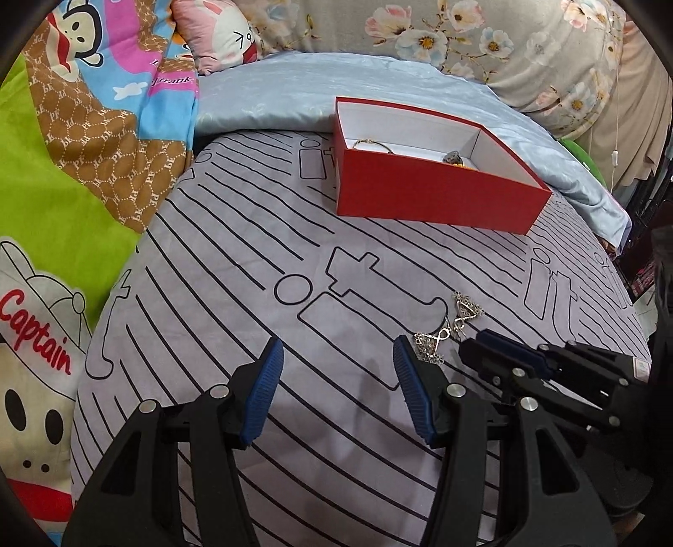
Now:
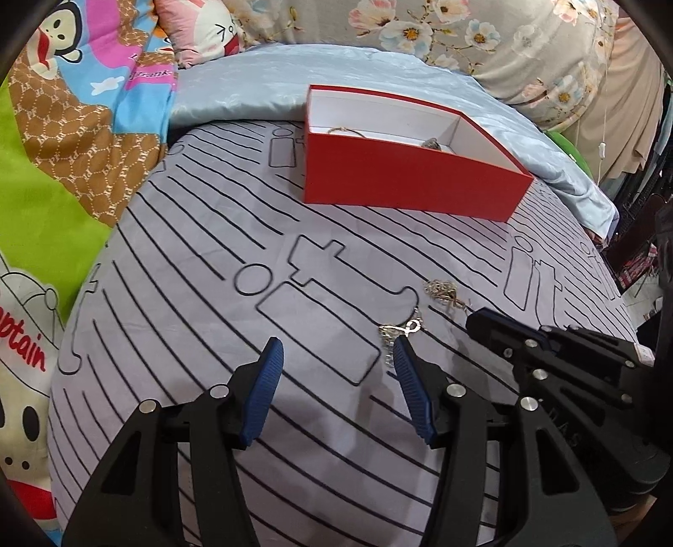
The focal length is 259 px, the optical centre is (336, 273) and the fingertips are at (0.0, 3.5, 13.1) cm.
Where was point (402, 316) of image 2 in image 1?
[434, 325]
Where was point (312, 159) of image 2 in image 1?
[343, 172]
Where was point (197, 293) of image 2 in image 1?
[237, 301]
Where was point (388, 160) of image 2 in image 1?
[419, 176]
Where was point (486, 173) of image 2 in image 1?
[505, 188]
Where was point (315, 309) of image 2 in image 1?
[354, 318]
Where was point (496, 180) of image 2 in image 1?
[515, 194]
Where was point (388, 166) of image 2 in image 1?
[418, 182]
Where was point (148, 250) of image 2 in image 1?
[183, 258]
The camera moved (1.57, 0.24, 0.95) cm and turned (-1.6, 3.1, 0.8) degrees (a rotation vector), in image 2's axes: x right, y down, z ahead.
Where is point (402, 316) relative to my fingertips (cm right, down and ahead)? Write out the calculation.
Match in image 1: (434, 325)
Lens distortion: too large to triangulate
Estimated depth ≈ 16.2 cm
Right of the camera ≈ 4.3 cm
Down from the camera ≈ 2.8 cm
From the fingertips = (right, down, depth) − fingertips = (4.3, 2.8, 16.2) − (0.0, 3.5, 13.1) = (4.3, -0.7, 3.1) cm
If I closed now, would that point be between the fingertips? no
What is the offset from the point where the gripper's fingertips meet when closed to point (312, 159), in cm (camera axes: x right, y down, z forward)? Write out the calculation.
Match in image 1: (343, 172)
Lens distortion: too large to triangulate
Estimated depth ≈ 18.0 cm
Right of the camera ≈ -1.8 cm
Down from the camera ≈ -8.5 cm
From the fingertips = (right, down, depth) − fingertips = (-1.8, -8.5, 18.0) − (0.0, 3.5, 13.1) = (-1.8, -12.0, 4.9) cm
If I closed now, would that point be between the fingertips? no
